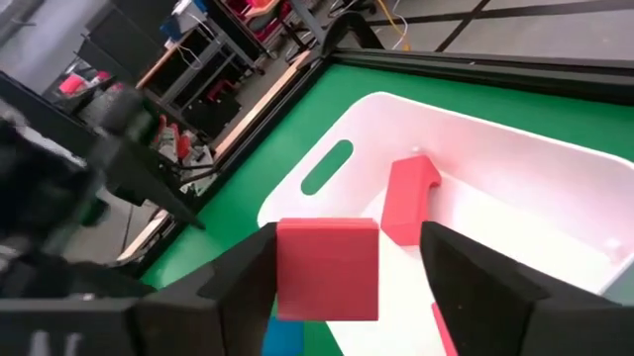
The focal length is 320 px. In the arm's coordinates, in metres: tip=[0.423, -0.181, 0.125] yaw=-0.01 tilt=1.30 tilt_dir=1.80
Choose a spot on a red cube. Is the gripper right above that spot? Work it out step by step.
Red cube: pixel (327, 269)
Going straight down, the gripper lands at: (481, 345)
Gap right in the image: about -0.003 m
Gap up in the image: about -0.016 m (as if seen from straight overhead; perspective puts the point's pixel above the landing spot)
Image right, in the arm's axes = (cos(yaw), sin(yaw)) = (cos(-0.01), sin(-0.01)) = (1.000, -0.010)
Image up, in the arm's axes = (-sin(yaw), cos(yaw)) = (0.010, 1.000)
Move = gap right * image right + gap up * image up = -0.003 * (1.000, -0.010) + (-0.016) * (0.010, 1.000) = (-0.003, -0.016) m
Target = tip + move = (0.423, -0.181) + (-0.003, -0.016) = (0.420, -0.197) m
Distance to move = sqrt((-0.003)^2 + (-0.016)^2) = 0.016 m
Lined up (within 0.02 m)? 0.016 < 0.02, so yes
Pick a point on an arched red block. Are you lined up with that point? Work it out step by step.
Arched red block: pixel (408, 201)
Going straight down, the gripper lands at: (481, 345)
Gap right in the image: about -0.005 m
Gap up in the image: about 0.086 m
Image right, in the arm's axes = (cos(yaw), sin(yaw)) = (cos(-0.01), sin(-0.01)) = (1.000, -0.010)
Image up, in the arm's axes = (-sin(yaw), cos(yaw)) = (0.010, 1.000)
Move = gap right * image right + gap up * image up = -0.005 * (1.000, -0.010) + 0.086 * (0.010, 1.000) = (-0.004, 0.086) m
Target = tip + move = (0.423, -0.181) + (-0.004, 0.086) = (0.419, -0.095) m
Distance to move = sqrt((-0.004)^2 + 0.086^2) = 0.086 m
Lined up (within 0.02 m)? 0.086 >= 0.02, so no
